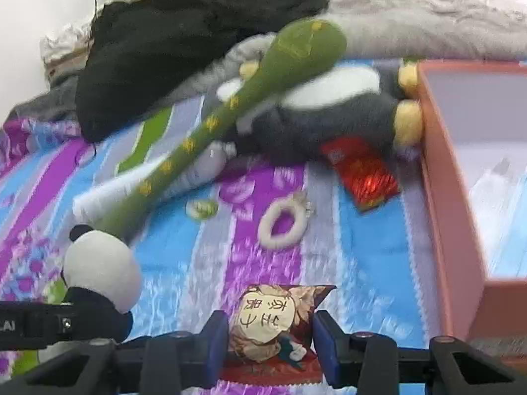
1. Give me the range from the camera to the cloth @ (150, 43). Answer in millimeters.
596 mm
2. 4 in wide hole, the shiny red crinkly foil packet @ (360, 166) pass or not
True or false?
true
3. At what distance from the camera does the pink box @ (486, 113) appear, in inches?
15.9 in
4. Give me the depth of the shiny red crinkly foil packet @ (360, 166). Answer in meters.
0.415 m
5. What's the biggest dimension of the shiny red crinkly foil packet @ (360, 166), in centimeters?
8.7 cm
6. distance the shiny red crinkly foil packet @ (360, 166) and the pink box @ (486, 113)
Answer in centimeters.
19.6 cm
